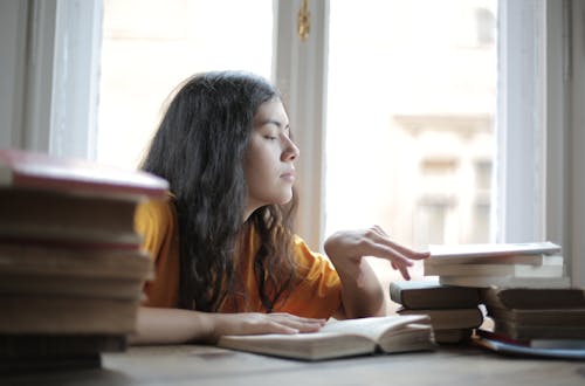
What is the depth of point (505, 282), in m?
1.067
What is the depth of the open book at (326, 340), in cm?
96.9
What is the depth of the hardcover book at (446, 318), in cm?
113.0
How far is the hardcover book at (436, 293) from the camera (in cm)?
115.1
